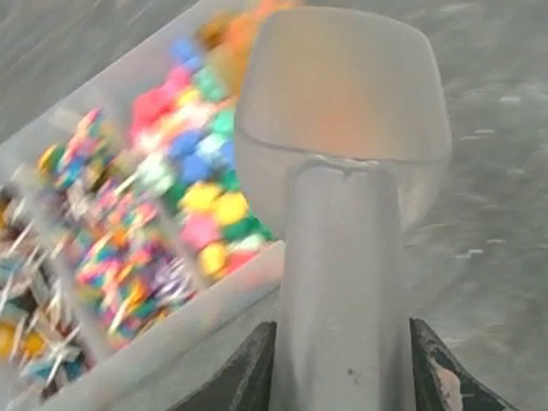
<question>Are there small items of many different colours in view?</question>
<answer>Yes, there are small items of many colours in view.</answer>
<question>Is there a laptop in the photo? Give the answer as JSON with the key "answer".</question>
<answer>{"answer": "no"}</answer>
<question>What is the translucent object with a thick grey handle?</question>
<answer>It looks like a plastic scoop.</answer>
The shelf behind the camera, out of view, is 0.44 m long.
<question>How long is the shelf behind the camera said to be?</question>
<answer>0.44 m</answer>
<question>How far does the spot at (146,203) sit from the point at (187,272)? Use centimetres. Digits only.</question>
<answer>5.2</answer>
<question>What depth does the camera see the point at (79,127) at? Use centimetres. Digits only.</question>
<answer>47.0</answer>
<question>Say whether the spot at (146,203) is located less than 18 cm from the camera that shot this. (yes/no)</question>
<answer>No.</answer>
